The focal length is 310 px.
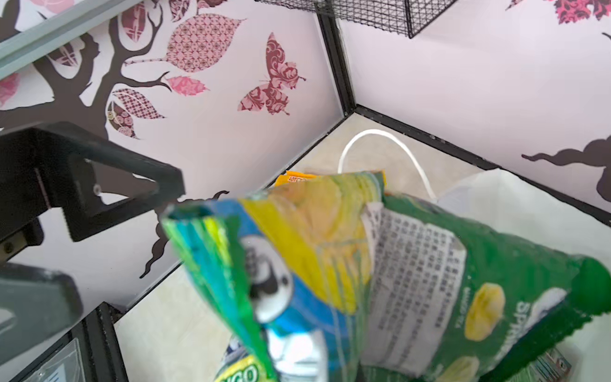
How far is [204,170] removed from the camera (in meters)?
0.72

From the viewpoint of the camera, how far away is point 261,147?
2.585 ft

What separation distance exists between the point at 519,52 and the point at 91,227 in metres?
0.58

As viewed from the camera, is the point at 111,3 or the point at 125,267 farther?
the point at 125,267

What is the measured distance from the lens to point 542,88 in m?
0.46

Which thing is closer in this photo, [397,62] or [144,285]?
[397,62]

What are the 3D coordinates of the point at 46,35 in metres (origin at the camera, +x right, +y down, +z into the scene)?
(-0.361, -0.207, 0.452)

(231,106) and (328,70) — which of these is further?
(328,70)

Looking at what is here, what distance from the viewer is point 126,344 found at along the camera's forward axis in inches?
24.94

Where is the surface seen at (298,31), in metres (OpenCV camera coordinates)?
(-0.014, -0.351, 0.707)

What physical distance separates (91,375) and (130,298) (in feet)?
0.54

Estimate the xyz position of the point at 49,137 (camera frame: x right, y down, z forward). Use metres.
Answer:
(-0.139, -0.028, 0.181)

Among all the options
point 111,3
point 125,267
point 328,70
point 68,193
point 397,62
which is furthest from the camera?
point 328,70

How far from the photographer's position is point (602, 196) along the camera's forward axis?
1.600 feet

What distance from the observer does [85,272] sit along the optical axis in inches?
26.44

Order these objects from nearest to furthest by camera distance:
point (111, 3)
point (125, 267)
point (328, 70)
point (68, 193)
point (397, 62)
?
point (68, 193) < point (111, 3) < point (397, 62) < point (125, 267) < point (328, 70)

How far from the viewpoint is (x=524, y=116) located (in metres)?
0.51

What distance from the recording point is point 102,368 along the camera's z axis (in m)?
0.62

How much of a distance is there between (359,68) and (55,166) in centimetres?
70.4

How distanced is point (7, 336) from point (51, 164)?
0.375ft

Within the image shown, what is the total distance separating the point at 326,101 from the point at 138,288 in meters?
0.62

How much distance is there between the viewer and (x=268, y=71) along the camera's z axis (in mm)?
709

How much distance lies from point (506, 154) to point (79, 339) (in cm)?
91.0
